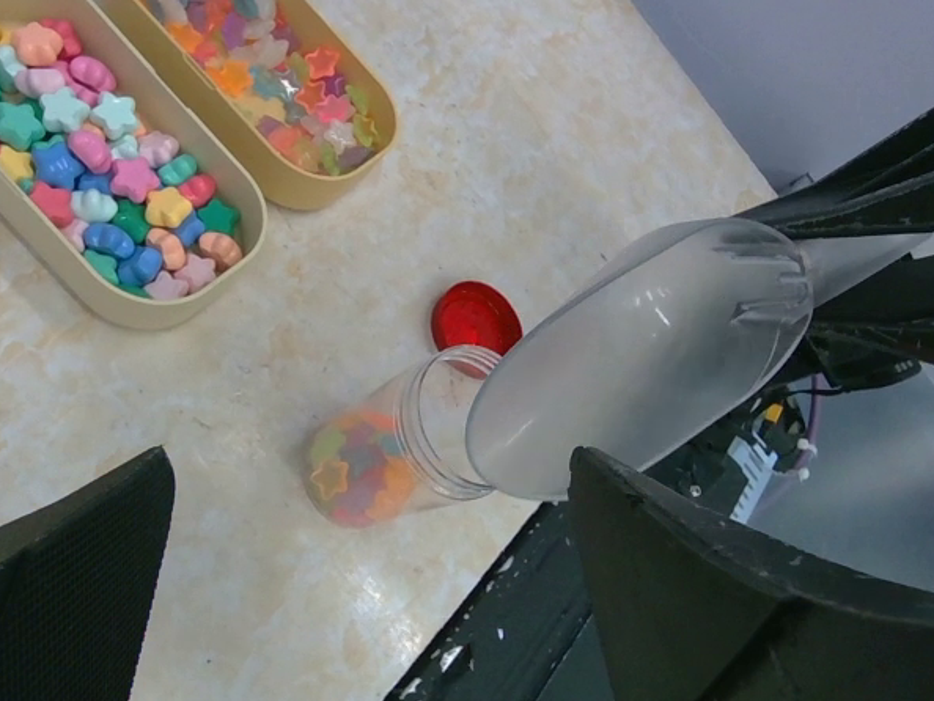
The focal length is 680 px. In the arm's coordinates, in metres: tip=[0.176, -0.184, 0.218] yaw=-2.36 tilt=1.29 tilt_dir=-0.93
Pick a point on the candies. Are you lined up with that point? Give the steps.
Candies: pixel (87, 150)
Spot straight below the gripper: (187, 567)
Error right in the picture ≈ -0.076 m
Error up in the picture ≈ 0.188 m
Picture right, in the arm's axes = (cos(yaw), sin(yaw)) = (cos(-2.36), sin(-2.36)) = (-0.710, -0.704)
Picture up, in the arm's axes = (-sin(yaw), cos(yaw)) = (0.704, -0.710)
Move = error right × picture right + error up × picture up = -0.076 × (-0.710, -0.704) + 0.188 × (0.704, -0.710) = (0.186, -0.080) m
Goal = tip + move = (0.176, -0.184) + (0.186, -0.080) = (0.362, -0.264) m
Length of the move = √(0.186² + (-0.080)²) = 0.202 m
Lined up (within 0.02 m)? 0.202 ≥ 0.02, so no
